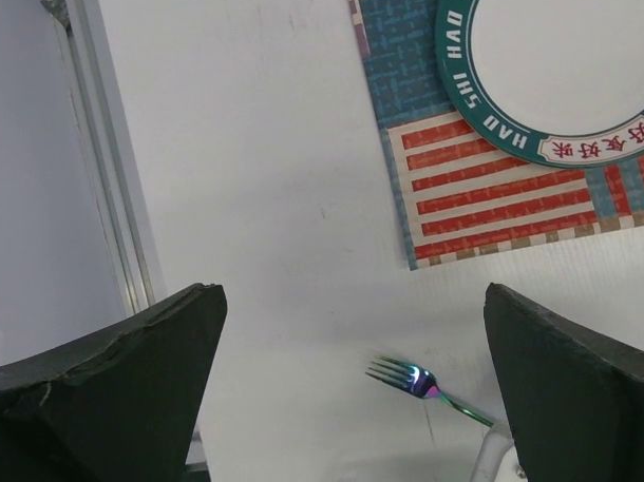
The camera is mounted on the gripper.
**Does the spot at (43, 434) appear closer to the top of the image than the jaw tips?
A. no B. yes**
A.

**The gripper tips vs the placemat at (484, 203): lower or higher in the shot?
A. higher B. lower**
B.

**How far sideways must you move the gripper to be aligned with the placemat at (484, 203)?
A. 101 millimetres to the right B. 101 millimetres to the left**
A.

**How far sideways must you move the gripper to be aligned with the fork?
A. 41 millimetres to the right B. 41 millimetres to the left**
A.

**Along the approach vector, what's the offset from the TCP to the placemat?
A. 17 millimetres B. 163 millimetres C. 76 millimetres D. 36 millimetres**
B.

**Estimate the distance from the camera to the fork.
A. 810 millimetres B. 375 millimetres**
B.

